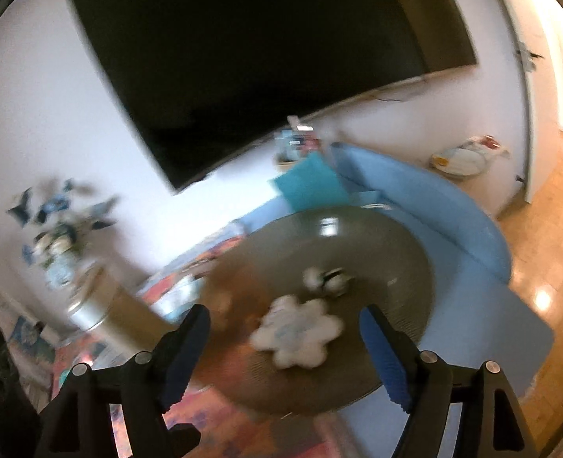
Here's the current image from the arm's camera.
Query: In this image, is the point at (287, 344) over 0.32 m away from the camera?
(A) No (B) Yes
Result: A
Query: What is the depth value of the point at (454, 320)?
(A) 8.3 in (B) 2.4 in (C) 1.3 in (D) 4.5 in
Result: A
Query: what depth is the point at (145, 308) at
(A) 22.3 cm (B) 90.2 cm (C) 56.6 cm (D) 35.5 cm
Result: A
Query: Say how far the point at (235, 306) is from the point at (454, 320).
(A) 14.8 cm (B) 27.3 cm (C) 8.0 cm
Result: B
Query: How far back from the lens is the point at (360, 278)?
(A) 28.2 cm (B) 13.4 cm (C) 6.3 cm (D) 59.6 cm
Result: A
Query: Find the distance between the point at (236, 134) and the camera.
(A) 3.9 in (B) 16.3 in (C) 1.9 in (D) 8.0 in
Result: B
